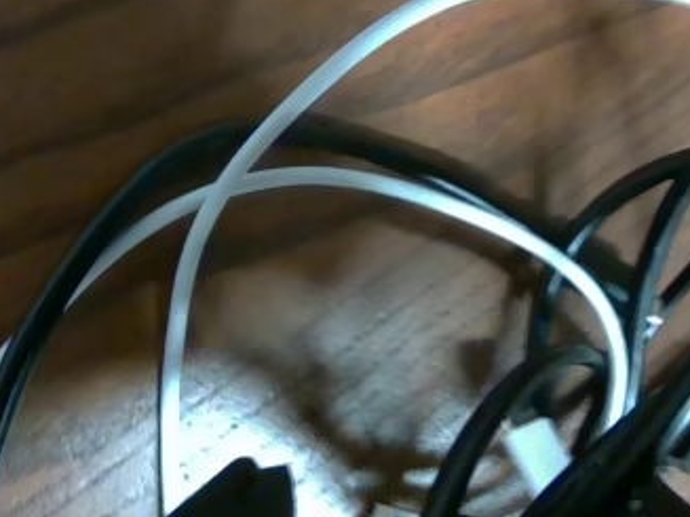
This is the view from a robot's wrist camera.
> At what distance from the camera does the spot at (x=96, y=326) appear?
About 0.118 m.
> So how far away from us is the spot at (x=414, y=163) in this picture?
About 0.129 m.
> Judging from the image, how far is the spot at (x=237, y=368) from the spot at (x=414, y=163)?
About 0.049 m.
